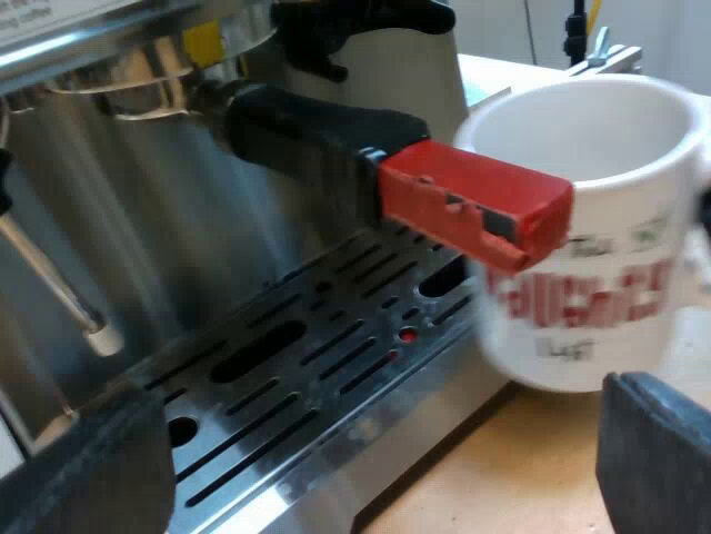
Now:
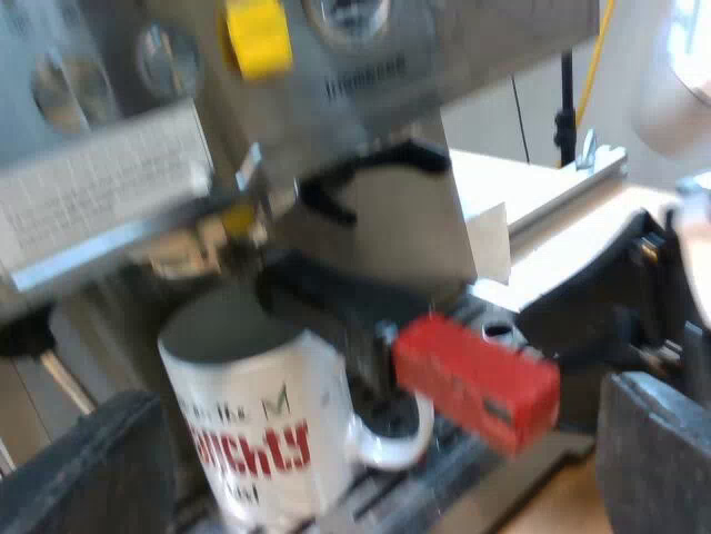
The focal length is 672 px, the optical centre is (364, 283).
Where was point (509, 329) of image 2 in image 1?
hidden
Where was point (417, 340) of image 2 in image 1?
[409, 164]
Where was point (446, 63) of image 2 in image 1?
out of view
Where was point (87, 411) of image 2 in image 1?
[54, 284]
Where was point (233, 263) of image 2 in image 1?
[203, 103]
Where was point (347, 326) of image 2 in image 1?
[328, 154]
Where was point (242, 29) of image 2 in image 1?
out of view
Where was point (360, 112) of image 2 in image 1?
out of view
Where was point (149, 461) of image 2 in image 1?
on the gripper
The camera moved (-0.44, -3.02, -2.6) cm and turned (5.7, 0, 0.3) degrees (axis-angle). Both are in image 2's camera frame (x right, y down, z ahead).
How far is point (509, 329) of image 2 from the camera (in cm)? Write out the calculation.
Match in image 1: hidden, so can't triangulate
Depth ≈ 43.6 cm
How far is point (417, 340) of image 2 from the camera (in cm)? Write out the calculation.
Match in image 1: (409, 164)
Lens distortion: small
Corrected for the turn = (409, 164) rotated by (-5.7, 0, -0.3) degrees = (408, 232)
Shift in y = 232 − 340 = -108 px
Pixels from centre = 232 − 283 = -51 px
Depth = (focal length × move down − pixels from centre × move ahead) / shift = (672 × (-3.02) − (-51) × (-2.6)) / (-108) = (-2029.44 − 132.6) / (-108) = -2162.04 / (-108) = 20.0 cm
